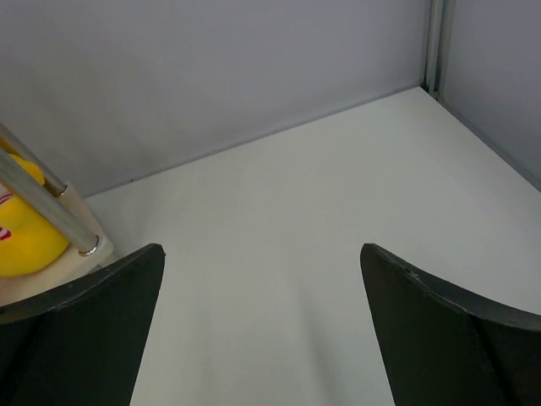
**What's the camera's distance to the spot at x=382, y=392?**
approximately 27.7 centimetres

**how about the spot at x=46, y=344, is it farther than 3.6 centimetres from the camera**
yep

**What's the range from the camera to the spot at x=84, y=131?**
approximately 53.5 centimetres

**From the camera, how far is the spot at x=107, y=332?**
approximately 9.6 centimetres

